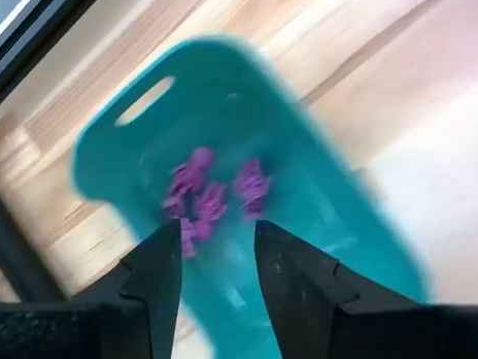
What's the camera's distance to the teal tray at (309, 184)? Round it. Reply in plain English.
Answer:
The distance between the camera and the teal tray at (309, 184) comes out to 18 centimetres.
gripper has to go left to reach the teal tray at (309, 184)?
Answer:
No.
